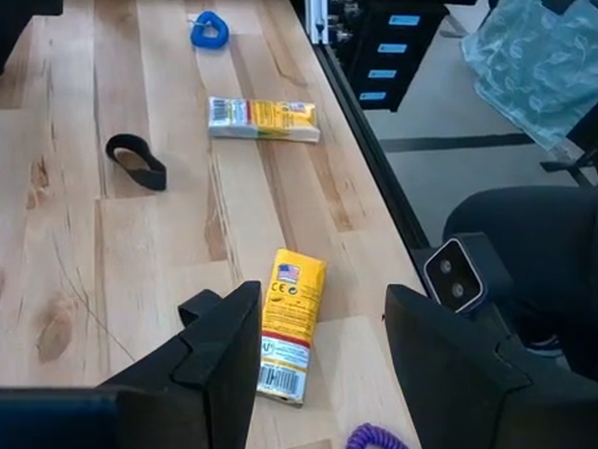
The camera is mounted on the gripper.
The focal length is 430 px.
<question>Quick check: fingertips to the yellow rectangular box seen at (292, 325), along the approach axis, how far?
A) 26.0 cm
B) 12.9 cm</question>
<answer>B) 12.9 cm</answer>
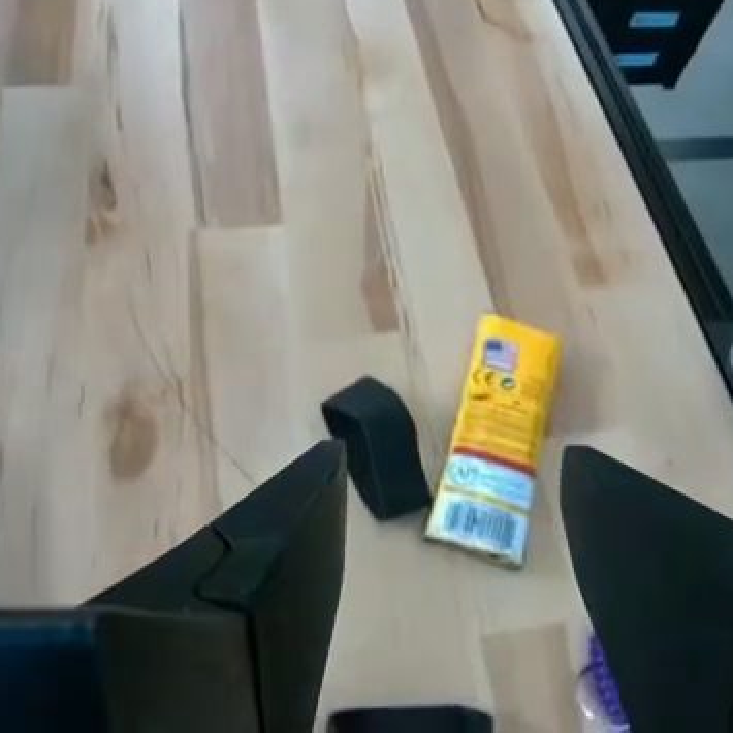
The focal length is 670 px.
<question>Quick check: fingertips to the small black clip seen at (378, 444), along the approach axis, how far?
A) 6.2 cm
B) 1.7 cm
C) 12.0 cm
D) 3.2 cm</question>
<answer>C) 12.0 cm</answer>
